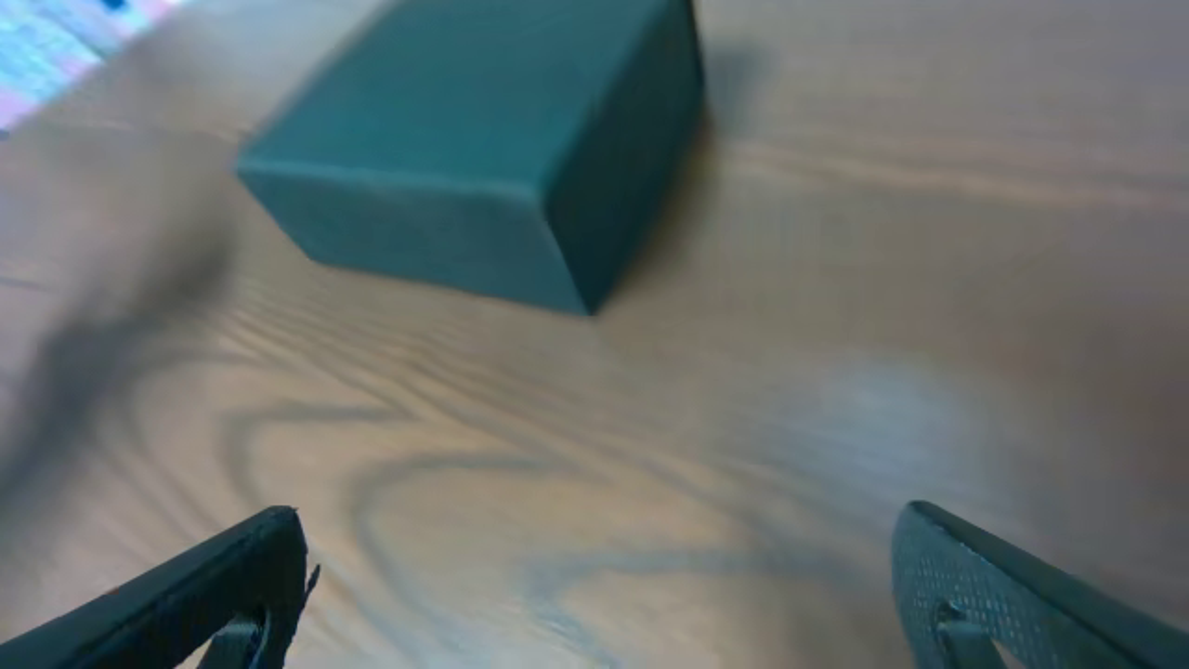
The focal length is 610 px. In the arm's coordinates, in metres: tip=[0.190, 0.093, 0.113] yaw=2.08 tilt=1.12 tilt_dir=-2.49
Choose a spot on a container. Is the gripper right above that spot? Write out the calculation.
Container: pixel (482, 129)
Where the gripper would land: below the picture
Offset right in the picture ≈ -0.062 m
Offset up in the picture ≈ 0.201 m
Picture right, in the arm's axes = (cos(yaw), sin(yaw)) = (cos(2.08), sin(2.08)) = (-0.487, 0.873)
Picture up, in the arm's axes = (-sin(yaw), cos(yaw)) = (-0.873, -0.487)
Move = offset right * picture right + offset up * picture up = -0.062 * (-0.487, 0.873) + 0.201 * (-0.873, -0.487) = (-0.145, -0.152) m
Target = tip + move = (0.190, 0.093) + (-0.145, -0.152) = (0.045, -0.059) m
Length of the move = sqrt((-0.145)^2 + (-0.152)^2) = 0.210 m
Lined up (within 0.02 m)? 0.210 >= 0.02, so no
